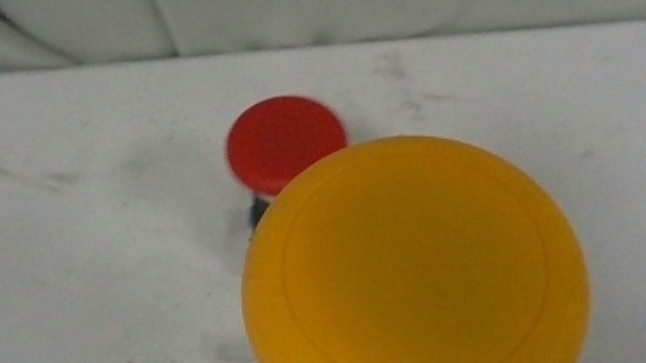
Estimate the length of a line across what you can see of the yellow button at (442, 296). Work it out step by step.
Actual size ≈ 3.5 cm
Opposite edges: (244, 296), (588, 296)
Size in pixels = 588 − 244 = 344 px
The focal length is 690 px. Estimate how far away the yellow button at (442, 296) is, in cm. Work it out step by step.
Distance = focal length × actual size / size in pixels = 690 × 3.5 / 344 = 7.0 cm
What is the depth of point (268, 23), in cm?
31.4
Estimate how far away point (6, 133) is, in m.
0.32
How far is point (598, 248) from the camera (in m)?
0.27
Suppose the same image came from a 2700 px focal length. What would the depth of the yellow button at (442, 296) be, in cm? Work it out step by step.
Distance = focal length × actual size / size in pixels = 2700 × 3.5 / 344 = 27.5 cm
